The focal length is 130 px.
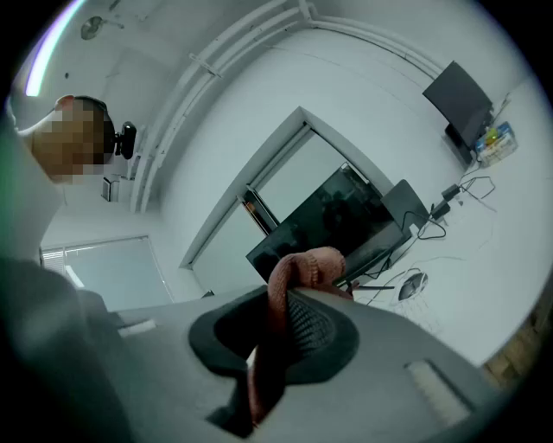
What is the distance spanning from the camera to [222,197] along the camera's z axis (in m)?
1.054

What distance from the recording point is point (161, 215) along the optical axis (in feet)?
5.545

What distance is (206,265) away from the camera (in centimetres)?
141.7

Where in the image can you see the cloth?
[302, 268]

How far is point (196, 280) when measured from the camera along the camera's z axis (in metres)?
1.515

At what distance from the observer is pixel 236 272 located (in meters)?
1.217

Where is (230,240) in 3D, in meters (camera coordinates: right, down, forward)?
(-0.452, 0.195, 1.225)

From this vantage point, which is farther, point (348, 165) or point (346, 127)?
point (346, 127)

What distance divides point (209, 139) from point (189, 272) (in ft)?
5.473

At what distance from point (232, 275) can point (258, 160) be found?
3.648ft

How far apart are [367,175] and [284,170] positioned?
616mm

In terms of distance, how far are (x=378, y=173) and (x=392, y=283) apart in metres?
0.583

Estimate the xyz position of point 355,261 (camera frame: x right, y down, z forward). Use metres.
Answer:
(0.305, 0.161, 0.448)

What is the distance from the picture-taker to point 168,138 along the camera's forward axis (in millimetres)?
1081

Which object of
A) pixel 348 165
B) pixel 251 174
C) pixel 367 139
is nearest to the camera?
pixel 348 165

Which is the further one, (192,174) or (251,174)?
(192,174)

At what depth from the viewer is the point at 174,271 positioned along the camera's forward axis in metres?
1.389

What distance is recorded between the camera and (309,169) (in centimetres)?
93.4
